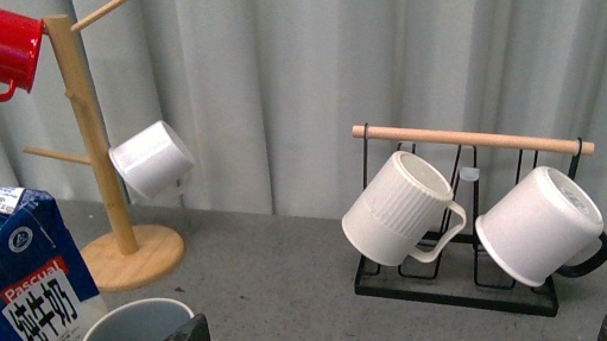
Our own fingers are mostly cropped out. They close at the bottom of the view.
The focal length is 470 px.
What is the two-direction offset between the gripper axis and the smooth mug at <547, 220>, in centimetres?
16.6 centimetres to the right, 14.6 centimetres down

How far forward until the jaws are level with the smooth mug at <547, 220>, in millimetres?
299 millimetres

